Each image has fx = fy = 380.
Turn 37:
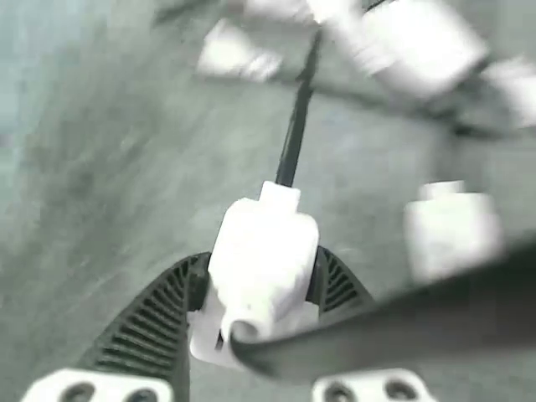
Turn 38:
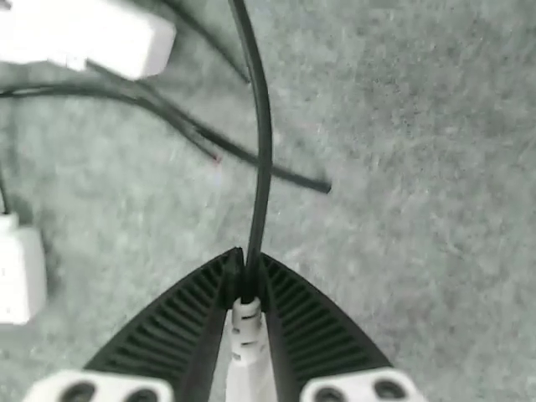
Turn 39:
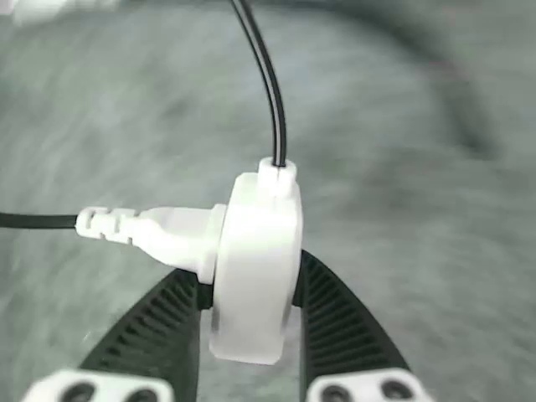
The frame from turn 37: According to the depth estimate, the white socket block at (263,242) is 11.7 cm from the camera.
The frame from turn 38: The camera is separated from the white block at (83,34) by 14.2 cm.
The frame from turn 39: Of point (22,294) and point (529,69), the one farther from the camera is point (22,294).
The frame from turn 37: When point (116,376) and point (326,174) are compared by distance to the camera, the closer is point (116,376).
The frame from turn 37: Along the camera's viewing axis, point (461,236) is 21.4 cm out.
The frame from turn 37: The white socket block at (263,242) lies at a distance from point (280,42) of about 16.0 cm.
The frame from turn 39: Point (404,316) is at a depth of 18.9 cm.
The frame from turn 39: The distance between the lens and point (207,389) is 20.1 cm.
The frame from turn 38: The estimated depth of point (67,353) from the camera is 23.8 cm.
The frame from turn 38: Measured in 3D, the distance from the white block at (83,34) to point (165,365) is 12.3 cm.
